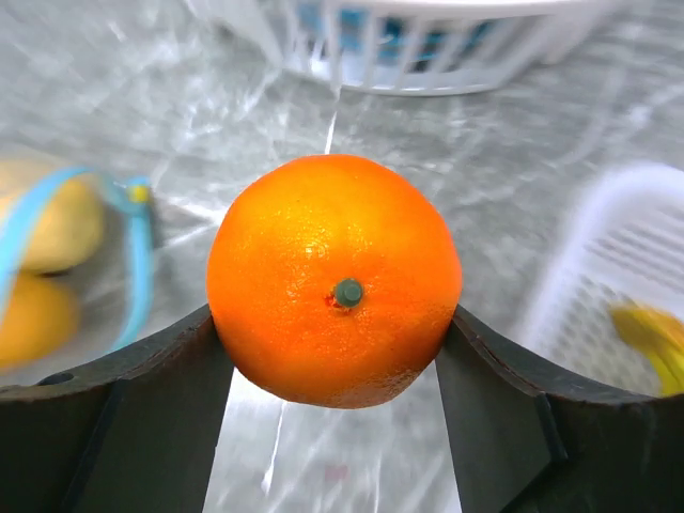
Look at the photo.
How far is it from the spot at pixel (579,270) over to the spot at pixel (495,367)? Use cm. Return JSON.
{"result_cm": 26.7}

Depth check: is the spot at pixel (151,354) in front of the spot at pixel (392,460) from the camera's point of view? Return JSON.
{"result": true}

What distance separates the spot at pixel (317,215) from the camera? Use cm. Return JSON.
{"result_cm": 10.6}

